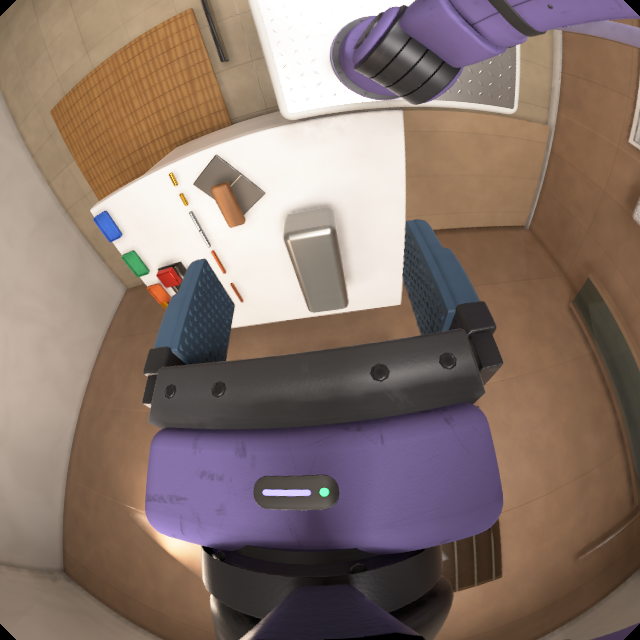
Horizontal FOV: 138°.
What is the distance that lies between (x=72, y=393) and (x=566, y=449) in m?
3.083

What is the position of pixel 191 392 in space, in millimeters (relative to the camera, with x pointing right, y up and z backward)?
(-37, -21, -69)

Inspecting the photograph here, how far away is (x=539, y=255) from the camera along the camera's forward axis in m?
1.431

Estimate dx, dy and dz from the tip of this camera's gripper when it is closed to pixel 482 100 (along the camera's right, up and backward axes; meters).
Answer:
(0.374, 0.471, -0.246)

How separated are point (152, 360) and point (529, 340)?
5.165 feet

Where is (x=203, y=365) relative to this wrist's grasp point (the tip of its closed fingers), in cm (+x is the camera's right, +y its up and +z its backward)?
(-2.9, -4.0, 5.5)

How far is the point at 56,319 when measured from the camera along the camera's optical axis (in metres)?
1.285

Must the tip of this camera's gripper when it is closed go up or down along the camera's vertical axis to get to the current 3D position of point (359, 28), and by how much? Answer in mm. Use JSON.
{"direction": "up", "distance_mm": 414}

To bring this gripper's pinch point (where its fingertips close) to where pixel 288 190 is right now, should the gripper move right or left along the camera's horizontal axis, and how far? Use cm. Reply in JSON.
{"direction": "left", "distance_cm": 9.0}

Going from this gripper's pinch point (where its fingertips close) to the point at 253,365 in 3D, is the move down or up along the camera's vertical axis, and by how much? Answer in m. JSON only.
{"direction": "down", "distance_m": 0.039}

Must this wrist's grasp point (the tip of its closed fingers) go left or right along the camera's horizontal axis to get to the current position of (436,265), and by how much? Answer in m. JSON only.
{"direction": "right", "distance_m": 0.048}

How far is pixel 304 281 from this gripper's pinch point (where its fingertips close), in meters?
0.749

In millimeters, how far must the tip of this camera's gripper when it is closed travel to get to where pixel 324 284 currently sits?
762

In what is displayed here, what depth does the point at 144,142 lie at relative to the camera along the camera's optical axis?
3.585 feet

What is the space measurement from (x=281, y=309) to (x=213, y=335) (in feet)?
3.592

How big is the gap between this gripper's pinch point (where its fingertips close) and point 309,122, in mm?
666

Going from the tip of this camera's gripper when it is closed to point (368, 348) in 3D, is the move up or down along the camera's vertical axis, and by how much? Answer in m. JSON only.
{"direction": "down", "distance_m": 0.034}

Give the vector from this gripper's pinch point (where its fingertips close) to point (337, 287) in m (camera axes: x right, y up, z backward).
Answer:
(0.065, 0.084, -0.769)

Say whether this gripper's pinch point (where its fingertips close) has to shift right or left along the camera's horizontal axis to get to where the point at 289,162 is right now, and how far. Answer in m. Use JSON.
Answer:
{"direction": "left", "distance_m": 0.082}

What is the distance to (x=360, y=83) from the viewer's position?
335 millimetres
